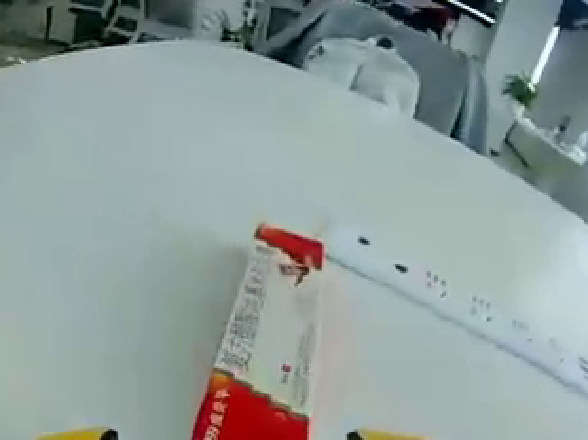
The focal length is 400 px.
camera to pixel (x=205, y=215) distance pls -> 25.3 cm
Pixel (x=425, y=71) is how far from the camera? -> 93.5 cm
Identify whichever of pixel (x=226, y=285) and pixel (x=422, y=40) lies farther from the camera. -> pixel (x=422, y=40)
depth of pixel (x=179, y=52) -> 63.5 cm
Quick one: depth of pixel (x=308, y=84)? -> 69.3 cm
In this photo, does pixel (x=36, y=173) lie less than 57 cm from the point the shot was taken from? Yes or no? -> yes
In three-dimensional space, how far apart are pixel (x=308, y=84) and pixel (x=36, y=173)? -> 54.6 cm
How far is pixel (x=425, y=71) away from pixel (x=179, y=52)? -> 61.4 cm
